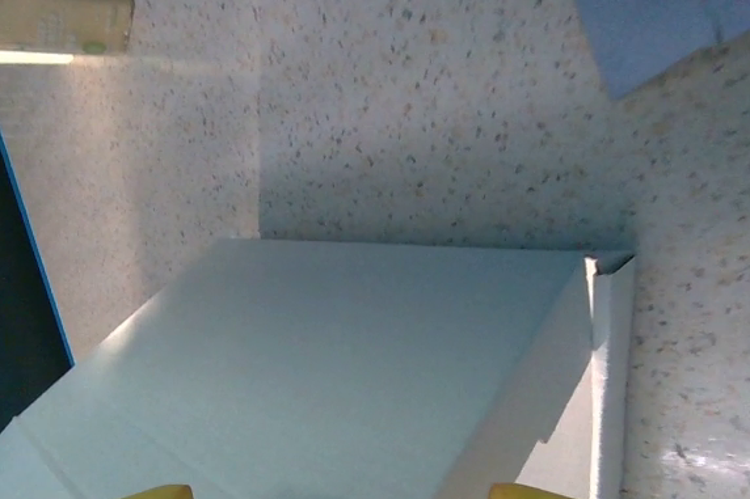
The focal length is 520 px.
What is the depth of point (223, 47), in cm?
27.2
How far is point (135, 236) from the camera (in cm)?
42.0
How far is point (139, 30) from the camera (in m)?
0.328
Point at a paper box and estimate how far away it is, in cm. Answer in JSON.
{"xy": [340, 396], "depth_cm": 14.4}
